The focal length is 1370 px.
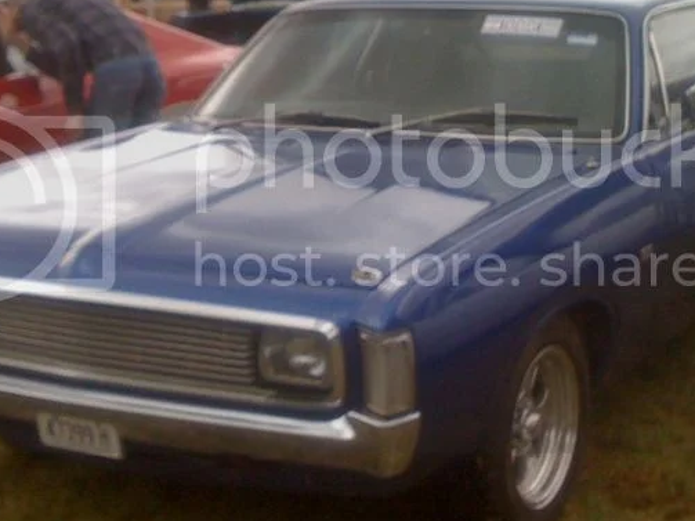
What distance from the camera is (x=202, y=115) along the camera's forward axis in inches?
193

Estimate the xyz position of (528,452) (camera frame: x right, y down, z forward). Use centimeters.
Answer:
(51, 54, 384)

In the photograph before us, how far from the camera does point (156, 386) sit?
340 cm

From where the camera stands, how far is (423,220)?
3616mm

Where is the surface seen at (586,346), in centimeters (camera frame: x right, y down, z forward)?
(71, 25, 407)

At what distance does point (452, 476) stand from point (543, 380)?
43 cm

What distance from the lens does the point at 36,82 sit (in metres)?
6.55

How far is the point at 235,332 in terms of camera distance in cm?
330

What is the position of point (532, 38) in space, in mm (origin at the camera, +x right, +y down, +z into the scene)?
(620, -745, 4548)

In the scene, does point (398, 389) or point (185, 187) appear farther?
point (185, 187)

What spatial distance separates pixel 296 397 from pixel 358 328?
0.26m

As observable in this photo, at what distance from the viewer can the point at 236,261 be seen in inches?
134

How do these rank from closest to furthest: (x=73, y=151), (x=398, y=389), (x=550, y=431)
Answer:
(x=398, y=389) < (x=550, y=431) < (x=73, y=151)

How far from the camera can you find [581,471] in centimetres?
406

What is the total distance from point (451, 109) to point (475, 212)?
0.84m

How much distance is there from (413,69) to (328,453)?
1.80 m

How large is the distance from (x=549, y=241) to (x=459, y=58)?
3.66 feet

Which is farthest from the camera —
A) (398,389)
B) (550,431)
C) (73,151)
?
(73,151)

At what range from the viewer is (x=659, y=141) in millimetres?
4393

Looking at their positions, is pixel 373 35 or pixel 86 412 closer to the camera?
pixel 86 412

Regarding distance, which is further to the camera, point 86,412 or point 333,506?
point 333,506

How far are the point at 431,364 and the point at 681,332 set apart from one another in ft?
5.49

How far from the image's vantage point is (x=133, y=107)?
6.66m
